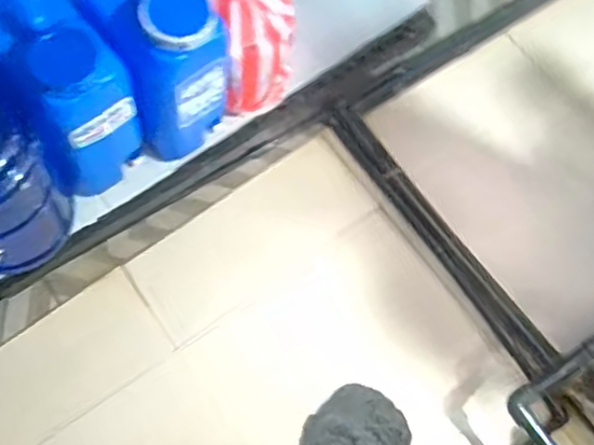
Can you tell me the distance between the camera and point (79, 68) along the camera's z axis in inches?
41.91

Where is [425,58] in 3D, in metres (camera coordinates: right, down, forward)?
(0.340, -0.439, 1.822)

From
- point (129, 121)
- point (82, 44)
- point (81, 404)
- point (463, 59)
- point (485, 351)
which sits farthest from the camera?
point (463, 59)

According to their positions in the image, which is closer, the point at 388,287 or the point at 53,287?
the point at 53,287

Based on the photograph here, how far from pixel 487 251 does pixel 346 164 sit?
43.9 centimetres

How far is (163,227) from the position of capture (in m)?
1.632

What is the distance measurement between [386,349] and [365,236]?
281 millimetres

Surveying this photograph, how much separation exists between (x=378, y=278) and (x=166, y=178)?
0.591 meters

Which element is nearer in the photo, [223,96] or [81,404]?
[223,96]

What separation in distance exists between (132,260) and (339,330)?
0.529 meters

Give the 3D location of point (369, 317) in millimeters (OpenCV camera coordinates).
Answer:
(174, 232, 1665)

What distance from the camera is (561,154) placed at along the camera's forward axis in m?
1.928

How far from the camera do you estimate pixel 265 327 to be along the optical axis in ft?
5.300

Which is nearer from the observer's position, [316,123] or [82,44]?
[82,44]

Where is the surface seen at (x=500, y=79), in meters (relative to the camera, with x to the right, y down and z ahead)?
(0.562, -0.399, 1.906)

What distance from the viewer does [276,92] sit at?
1575 mm

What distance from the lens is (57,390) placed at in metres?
1.499

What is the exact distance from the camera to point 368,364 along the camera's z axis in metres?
1.631

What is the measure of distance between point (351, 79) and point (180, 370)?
2.732 feet

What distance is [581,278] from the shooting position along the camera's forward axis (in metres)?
1.841

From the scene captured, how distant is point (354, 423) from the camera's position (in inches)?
58.48

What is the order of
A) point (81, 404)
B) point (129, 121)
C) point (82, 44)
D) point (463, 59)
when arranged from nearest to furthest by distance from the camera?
point (82, 44), point (129, 121), point (81, 404), point (463, 59)

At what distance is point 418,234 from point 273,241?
382 mm
